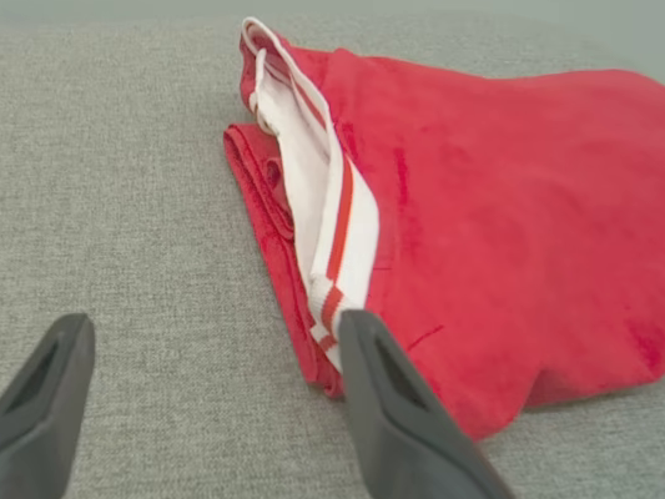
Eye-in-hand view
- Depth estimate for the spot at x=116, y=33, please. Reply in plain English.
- Relative to the camera, the spot at x=116, y=33 sits at a depth of 12.5 in.
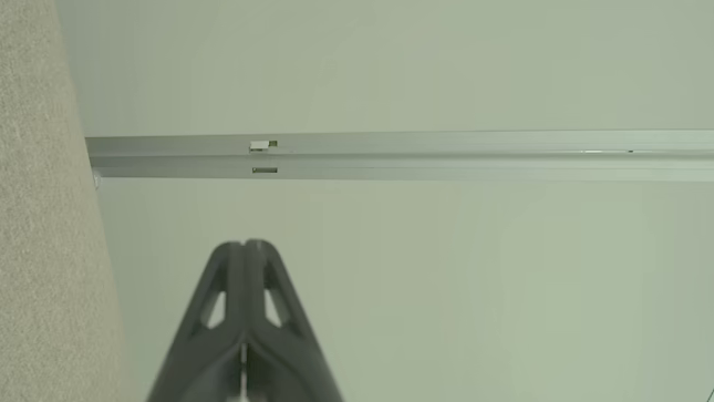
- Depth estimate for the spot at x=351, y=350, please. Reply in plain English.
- Relative to the camera, the spot at x=351, y=350 sits at a depth of 35.1 in.
